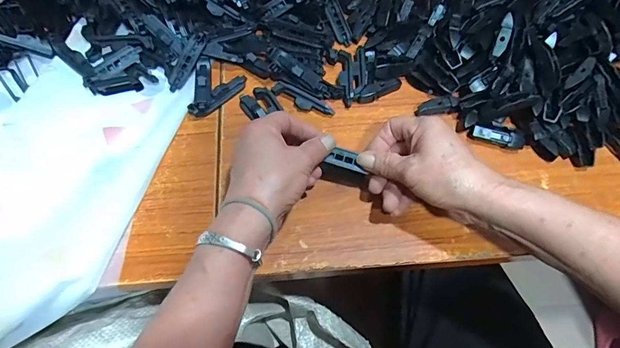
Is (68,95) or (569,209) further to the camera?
(68,95)

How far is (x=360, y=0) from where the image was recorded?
1.595 feet

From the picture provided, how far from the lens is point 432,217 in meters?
0.392

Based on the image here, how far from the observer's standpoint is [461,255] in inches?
14.74

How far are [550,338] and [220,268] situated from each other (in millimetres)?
924

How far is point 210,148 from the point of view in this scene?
1.392 ft

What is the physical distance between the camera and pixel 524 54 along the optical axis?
0.424m

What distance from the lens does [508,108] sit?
40.7 cm

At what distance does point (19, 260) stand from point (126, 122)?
167 millimetres

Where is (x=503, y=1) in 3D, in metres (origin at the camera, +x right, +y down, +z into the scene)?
(0.217, -0.194, 0.442)

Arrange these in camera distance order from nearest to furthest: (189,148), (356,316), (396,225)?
(396,225) < (189,148) < (356,316)

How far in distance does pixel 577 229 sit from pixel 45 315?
0.443 metres

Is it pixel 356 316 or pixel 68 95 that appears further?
pixel 356 316

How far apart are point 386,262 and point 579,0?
35.6cm

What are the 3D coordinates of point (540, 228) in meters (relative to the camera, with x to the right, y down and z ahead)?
(0.168, 0.040, 0.287)

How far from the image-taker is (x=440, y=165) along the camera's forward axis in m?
0.316

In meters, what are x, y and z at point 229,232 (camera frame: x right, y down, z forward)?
(-0.056, 0.041, 0.276)

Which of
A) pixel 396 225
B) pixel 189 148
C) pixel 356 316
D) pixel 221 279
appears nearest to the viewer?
pixel 221 279

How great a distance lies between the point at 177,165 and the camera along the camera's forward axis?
41.7cm

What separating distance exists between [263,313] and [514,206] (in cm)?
30.4

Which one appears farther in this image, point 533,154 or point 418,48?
point 418,48

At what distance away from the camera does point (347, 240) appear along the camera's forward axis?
0.381 m

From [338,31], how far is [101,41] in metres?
0.283
